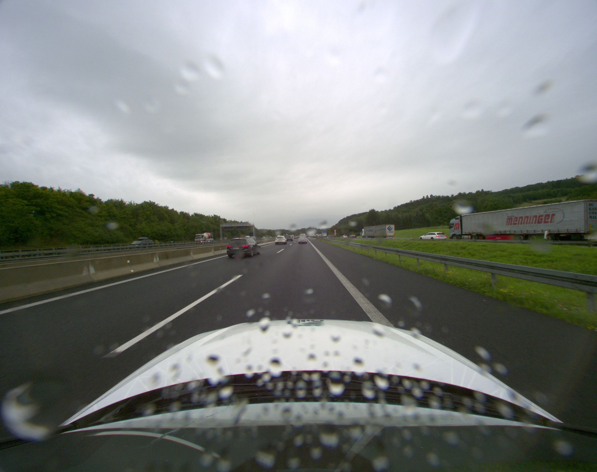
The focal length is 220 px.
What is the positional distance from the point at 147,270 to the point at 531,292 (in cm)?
1355

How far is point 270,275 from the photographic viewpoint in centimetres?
879

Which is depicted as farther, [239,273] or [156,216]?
[156,216]

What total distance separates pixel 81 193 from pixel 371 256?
69.0m

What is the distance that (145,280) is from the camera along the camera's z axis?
317 inches

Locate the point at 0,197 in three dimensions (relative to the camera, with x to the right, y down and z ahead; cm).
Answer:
(-4762, -571, 3519)

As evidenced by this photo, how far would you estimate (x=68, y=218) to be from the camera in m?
46.2

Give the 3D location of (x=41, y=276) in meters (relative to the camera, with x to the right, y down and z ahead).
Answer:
(-7.47, 1.18, 6.40)

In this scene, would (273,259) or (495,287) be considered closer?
(495,287)

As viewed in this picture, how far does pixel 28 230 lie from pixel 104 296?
48785mm

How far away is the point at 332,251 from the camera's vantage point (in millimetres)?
21756

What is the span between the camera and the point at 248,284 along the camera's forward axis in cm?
715

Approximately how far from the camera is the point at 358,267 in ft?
34.0

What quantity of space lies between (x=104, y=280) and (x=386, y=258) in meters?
13.3

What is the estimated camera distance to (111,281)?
26.3 ft

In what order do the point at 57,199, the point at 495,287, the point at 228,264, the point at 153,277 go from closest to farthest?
the point at 495,287
the point at 153,277
the point at 228,264
the point at 57,199

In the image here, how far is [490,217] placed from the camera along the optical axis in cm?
2935

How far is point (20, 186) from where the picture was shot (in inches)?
1580

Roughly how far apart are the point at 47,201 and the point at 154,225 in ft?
78.0

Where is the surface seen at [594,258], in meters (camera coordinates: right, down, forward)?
(9.60, 0.78, 7.36)

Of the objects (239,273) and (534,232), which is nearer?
(239,273)

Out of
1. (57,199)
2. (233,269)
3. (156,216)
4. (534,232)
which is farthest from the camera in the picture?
(156,216)

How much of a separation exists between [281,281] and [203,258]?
1026 cm
